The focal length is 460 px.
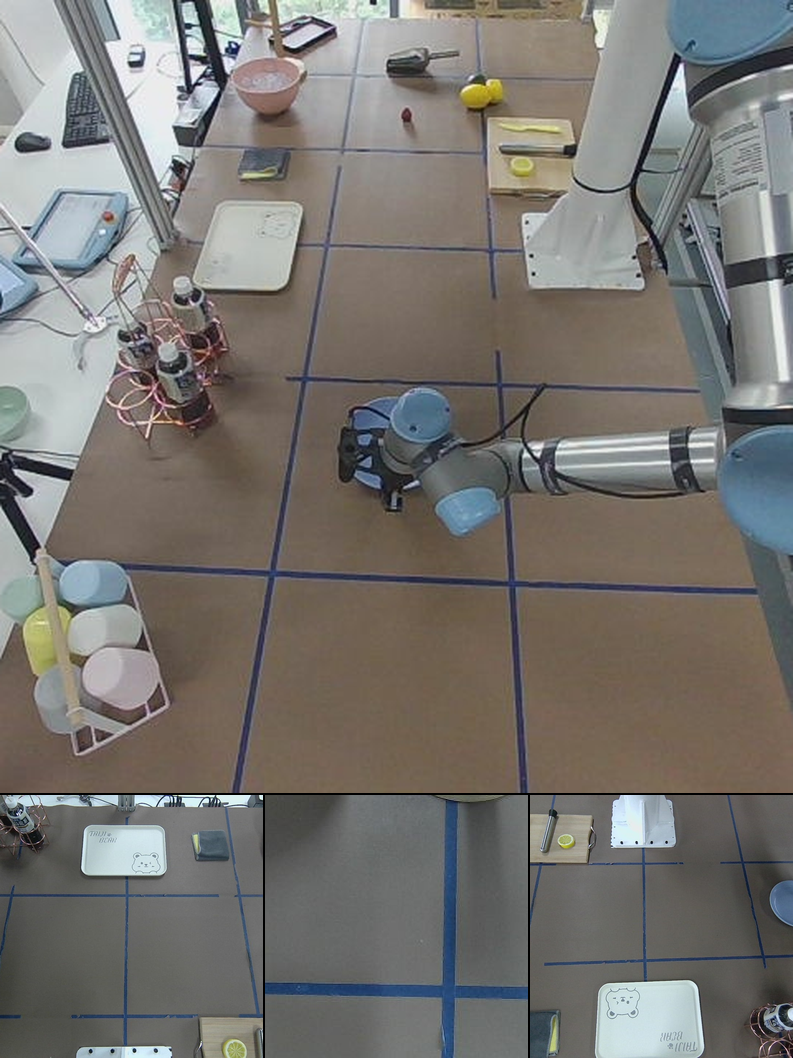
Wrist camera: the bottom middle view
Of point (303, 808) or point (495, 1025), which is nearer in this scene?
point (495, 1025)

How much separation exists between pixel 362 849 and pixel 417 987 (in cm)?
12.4

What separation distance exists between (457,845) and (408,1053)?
17.5 cm

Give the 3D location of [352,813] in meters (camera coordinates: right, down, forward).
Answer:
(-0.038, -0.095, 0.399)

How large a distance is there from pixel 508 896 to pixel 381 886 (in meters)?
0.104

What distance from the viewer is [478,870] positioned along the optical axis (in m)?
0.389

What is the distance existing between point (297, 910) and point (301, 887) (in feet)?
0.063

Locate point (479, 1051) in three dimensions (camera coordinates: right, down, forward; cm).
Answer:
(6.6, 10.0, 36.9)

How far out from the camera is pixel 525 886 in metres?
0.386

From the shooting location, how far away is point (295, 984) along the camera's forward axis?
38.1 centimetres

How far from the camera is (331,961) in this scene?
1.255 ft

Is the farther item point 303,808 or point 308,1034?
point 303,808

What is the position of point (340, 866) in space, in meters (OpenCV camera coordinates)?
(-0.047, -0.050, 0.393)

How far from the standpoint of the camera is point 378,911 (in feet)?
1.270

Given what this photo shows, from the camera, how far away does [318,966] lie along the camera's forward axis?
1.254 feet

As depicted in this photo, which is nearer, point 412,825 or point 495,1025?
point 495,1025

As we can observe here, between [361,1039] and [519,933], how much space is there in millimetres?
154

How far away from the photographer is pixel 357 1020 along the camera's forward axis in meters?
0.375

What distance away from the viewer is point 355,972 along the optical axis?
0.381 meters

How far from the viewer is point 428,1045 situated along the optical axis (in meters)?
0.371

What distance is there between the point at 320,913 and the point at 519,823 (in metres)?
0.180
